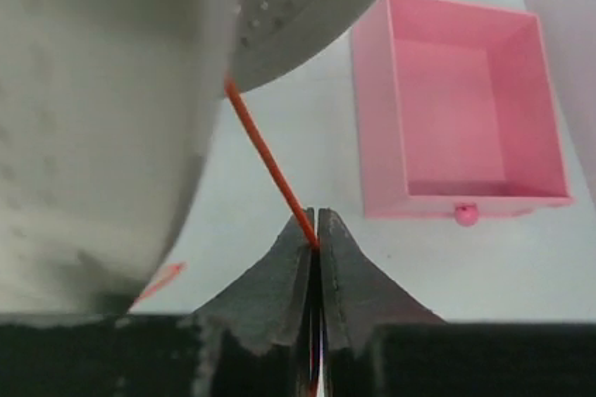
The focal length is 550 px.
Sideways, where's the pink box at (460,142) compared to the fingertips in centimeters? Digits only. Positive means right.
12.6
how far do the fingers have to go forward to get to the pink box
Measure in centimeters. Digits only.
24.2
